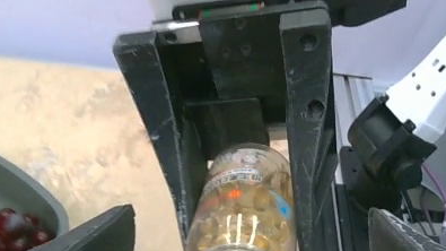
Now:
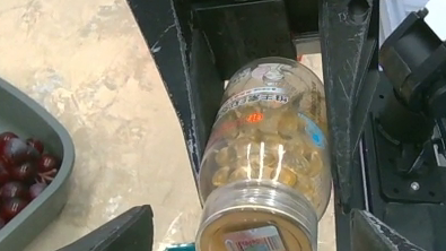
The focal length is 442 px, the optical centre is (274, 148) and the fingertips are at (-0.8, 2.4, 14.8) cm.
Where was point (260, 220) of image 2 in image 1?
out of view
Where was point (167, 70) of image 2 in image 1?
[163, 154]
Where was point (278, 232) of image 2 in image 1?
out of view
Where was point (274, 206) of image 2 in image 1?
out of view
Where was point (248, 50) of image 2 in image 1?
[229, 136]
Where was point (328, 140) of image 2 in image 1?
[293, 212]
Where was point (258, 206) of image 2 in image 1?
out of view
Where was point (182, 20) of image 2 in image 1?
[177, 115]
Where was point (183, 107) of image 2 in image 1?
[175, 185]
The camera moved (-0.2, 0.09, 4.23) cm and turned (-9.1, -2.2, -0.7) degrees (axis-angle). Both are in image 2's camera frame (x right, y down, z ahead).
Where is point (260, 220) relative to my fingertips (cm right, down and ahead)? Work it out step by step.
Same point in image 1: out of view, so can't triangulate
Estimated depth ~ 13.4 cm
Right of the camera = (x - centre x) * depth / focal length = (260 - 274) * 13.4 / 442 = -0.4 cm
Down from the camera = (y - centre y) * depth / focal length = (220 - 148) * 13.4 / 442 = 2.2 cm
From the fingertips = (right, down, depth) - fingertips = (-0.4, 2.2, 13.4) - (-0.8, 2.4, 14.8) = (0.4, -0.2, -1.4) cm
Would the fingertips close on that exact spot? maybe
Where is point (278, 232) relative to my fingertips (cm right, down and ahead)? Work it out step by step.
Same point in image 1: out of view, so can't triangulate
Estimated depth ~ 13.6 cm
Right of the camera = (x - centre x) * depth / focal length = (278 - 274) * 13.6 / 442 = 0.1 cm
Down from the camera = (y - centre y) * depth / focal length = (232 - 148) * 13.6 / 442 = 2.6 cm
From the fingertips = (right, down, depth) - fingertips = (0.1, 2.6, 13.6) - (-0.8, 2.4, 14.8) = (0.9, 0.2, -1.2) cm
Would the fingertips close on that exact spot? yes
